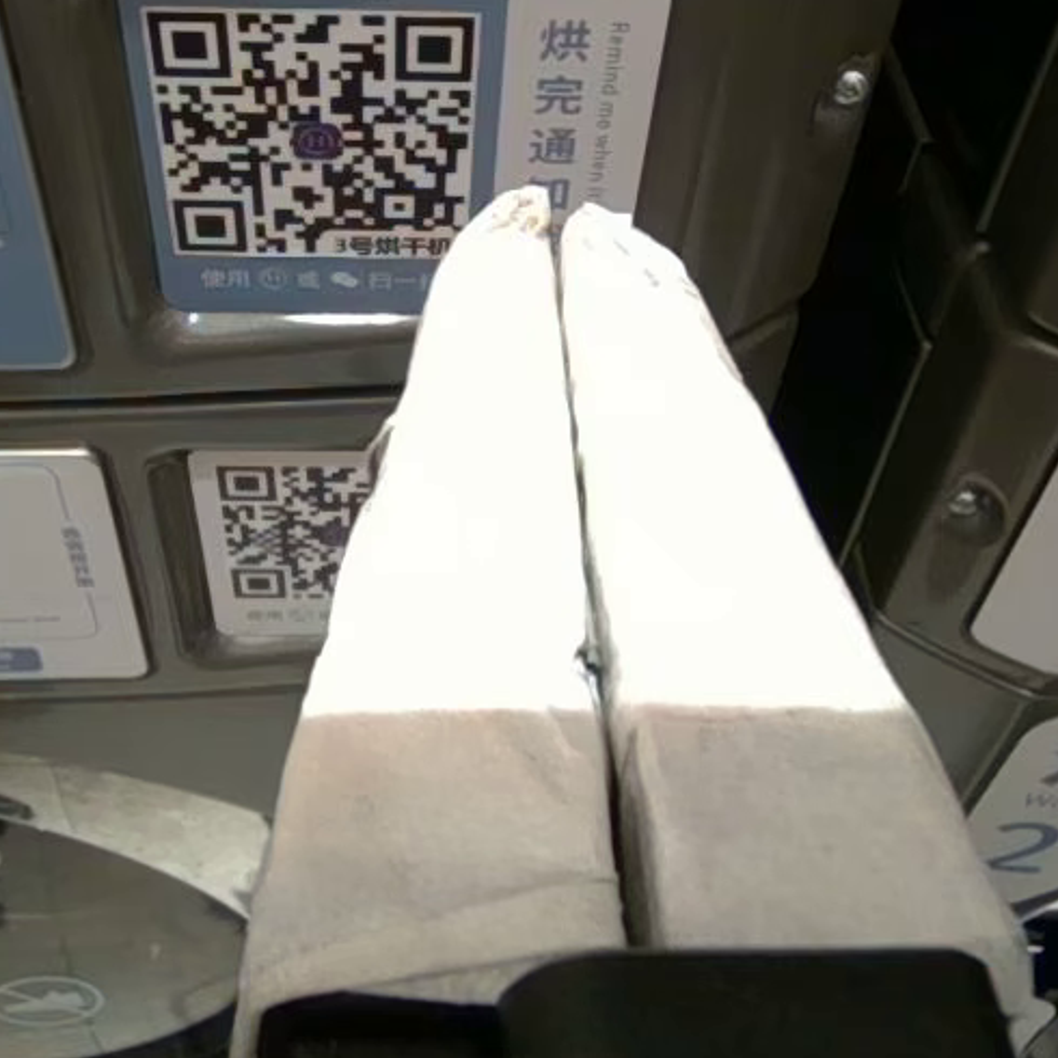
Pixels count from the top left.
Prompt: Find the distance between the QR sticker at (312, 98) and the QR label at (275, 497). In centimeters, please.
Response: Around 12.5 centimeters.

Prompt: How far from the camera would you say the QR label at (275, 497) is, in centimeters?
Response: Maybe 35.6 centimeters.

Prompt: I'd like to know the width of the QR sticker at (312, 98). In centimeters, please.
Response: Probably around 6.0 centimeters.

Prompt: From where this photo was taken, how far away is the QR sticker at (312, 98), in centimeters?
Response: 26.6 centimeters, roughly.

